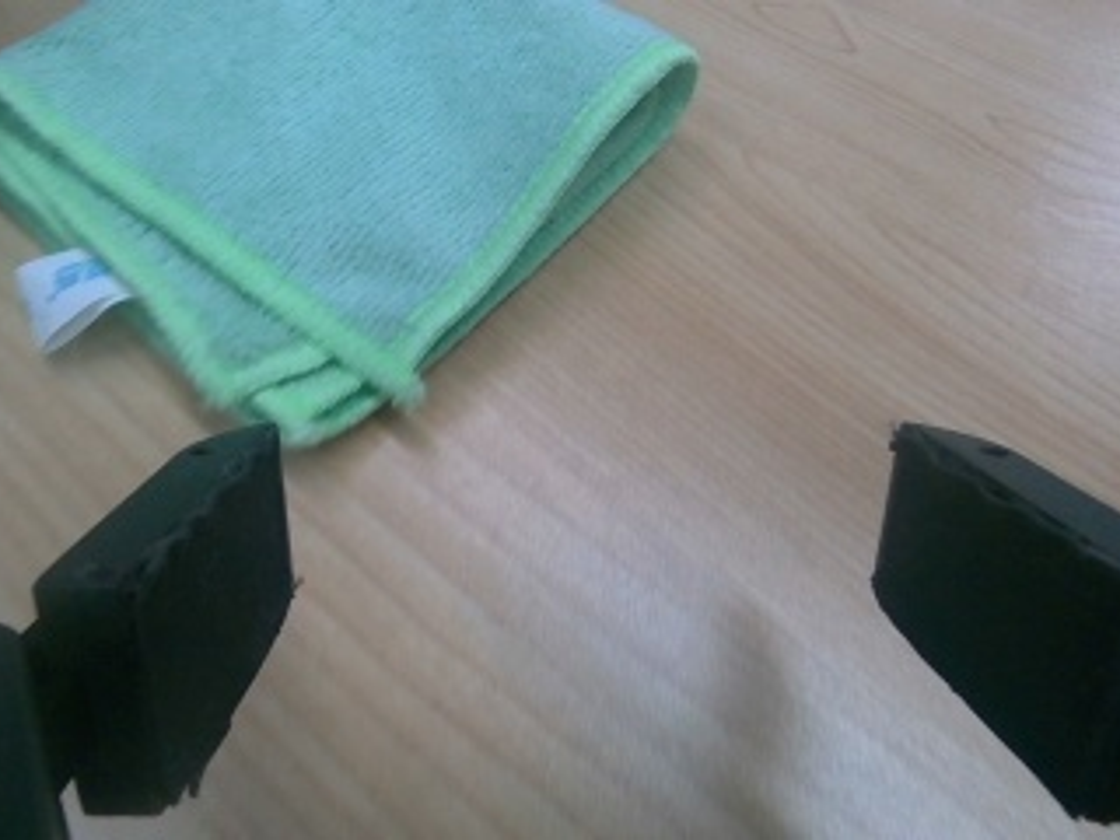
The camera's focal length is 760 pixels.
Sorting detections by x descending, would the white tag @ 71,288 come after or before an object sitting exactly at the image centre?

after

Want the green microfibre cloth @ 323,166 farther from the image centre? Push it from which side, right or left?

right

